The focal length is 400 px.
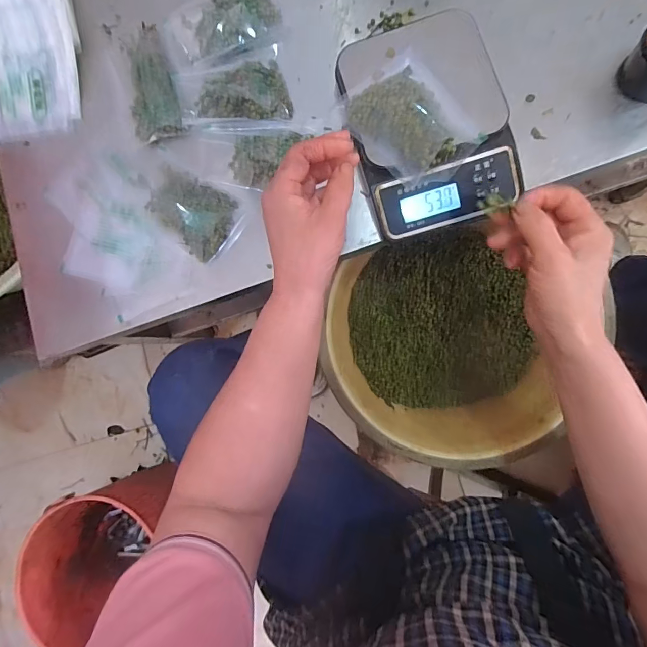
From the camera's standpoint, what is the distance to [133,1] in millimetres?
515

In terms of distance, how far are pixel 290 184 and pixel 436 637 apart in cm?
31.2

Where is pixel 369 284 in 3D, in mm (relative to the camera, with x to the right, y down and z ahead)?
(72, -61, 618)

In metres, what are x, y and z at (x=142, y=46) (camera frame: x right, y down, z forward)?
(-0.230, -0.352, 0.497)

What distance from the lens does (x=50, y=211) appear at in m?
0.505

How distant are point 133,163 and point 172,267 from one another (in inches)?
5.73

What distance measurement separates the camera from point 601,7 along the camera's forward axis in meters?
0.430

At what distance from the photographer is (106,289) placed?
19.36 inches

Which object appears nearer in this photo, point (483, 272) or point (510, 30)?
point (510, 30)

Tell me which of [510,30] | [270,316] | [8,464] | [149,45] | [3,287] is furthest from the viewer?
[8,464]

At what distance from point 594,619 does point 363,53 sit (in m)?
0.560

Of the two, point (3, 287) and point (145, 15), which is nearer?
point (145, 15)

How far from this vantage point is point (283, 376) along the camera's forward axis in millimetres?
329

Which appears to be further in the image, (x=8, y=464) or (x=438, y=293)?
(x=8, y=464)

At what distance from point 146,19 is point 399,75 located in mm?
362

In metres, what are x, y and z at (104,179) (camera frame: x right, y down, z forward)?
(-0.274, -0.182, 0.500)

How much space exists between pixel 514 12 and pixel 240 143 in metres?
0.355

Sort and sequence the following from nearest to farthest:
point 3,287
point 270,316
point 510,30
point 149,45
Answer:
1. point 270,316
2. point 510,30
3. point 149,45
4. point 3,287

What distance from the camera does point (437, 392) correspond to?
0.650m

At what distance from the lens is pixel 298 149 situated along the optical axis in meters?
0.308

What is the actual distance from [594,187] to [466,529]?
566 millimetres

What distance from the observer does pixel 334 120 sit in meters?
0.468

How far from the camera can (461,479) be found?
2.795ft
